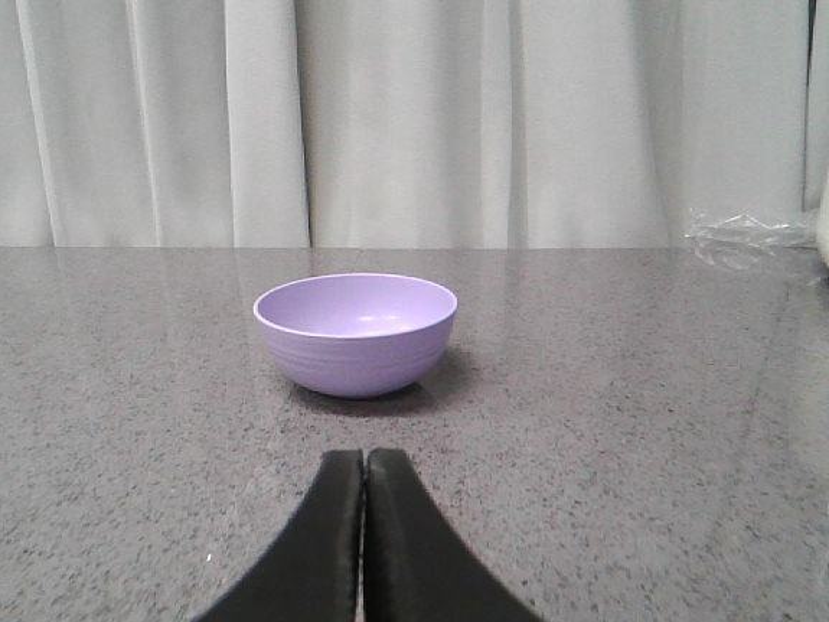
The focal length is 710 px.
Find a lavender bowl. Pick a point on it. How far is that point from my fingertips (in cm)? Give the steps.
Where the fingertips would meet: pixel (365, 501), depth: about 12.0 cm
Lavender bowl: pixel (353, 313), depth: about 52.2 cm
Ahead = object depth - fingertip depth = 52.2 - 12.0 = 40.2 cm
Right of the fingertips: about -0.8 cm
Down from the fingertips: about -3.8 cm
Straight-line distance = sqrt(ahead^2 + right^2 + down^2) = sqrt(40.2^2 + (-0.8)^2 + (-3.8)^2) = 40.4 cm
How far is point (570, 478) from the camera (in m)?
0.365
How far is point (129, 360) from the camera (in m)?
0.535
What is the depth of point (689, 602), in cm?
28.0
